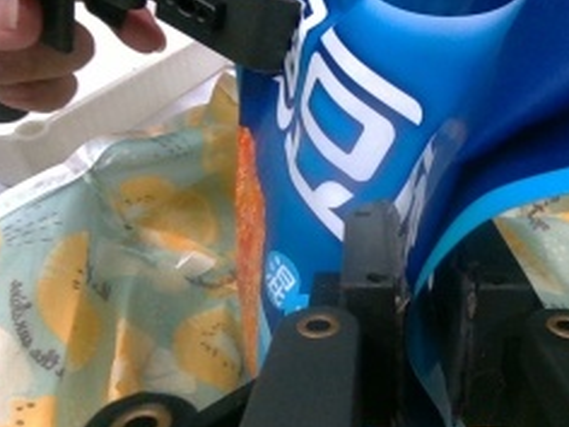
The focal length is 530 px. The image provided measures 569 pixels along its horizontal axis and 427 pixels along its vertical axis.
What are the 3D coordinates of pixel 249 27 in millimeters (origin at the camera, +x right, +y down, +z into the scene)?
(-9, -51, 149)

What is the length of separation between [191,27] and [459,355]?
4.92 inches

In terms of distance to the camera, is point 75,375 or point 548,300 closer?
point 75,375

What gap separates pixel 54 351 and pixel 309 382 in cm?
13.5

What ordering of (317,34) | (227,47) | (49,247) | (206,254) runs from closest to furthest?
(317,34) → (227,47) → (49,247) → (206,254)

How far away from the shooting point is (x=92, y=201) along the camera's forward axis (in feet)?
0.659

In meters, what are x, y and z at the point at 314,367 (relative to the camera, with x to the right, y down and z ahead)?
(0.004, 0.018, 0.062)

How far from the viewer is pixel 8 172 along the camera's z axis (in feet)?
1.032

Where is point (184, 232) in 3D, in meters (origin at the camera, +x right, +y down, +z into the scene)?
(-0.045, 0.009, 0.251)

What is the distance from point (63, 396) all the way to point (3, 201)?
6.9 centimetres

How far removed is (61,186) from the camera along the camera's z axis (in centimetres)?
19.4

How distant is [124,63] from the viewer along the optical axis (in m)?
0.417

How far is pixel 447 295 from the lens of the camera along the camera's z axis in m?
0.080

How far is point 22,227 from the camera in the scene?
18.6cm

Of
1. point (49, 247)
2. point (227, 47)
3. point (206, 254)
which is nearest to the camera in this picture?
point (227, 47)

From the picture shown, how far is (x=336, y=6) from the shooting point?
12.9cm

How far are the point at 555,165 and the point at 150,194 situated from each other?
0.191m

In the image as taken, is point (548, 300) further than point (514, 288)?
Yes

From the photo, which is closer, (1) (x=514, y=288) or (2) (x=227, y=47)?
(1) (x=514, y=288)

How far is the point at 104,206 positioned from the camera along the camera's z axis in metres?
0.209

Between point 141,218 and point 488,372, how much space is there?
0.601 feet

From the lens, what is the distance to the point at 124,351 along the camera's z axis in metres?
0.187

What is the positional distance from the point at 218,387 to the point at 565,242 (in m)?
0.150
